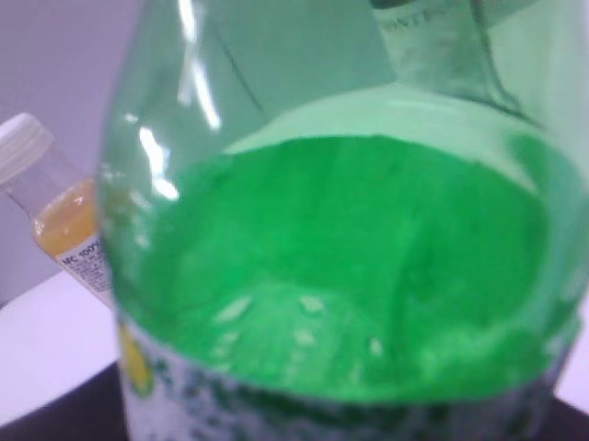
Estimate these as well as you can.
Order the spot at 106,424 and the spot at 69,16 by distance to the camera: which is closest?
the spot at 106,424
Using depth, how far is the spot at 105,61 from the spot at 65,88?
4.6 cm
For this image, determine the depth of the spot at 70,168.
25.1 cm
Estimate how far from the lens the spot at 65,88 is.
42.8 cm
I need to know: is the spot at 56,113 over 20 cm from the camera?
yes
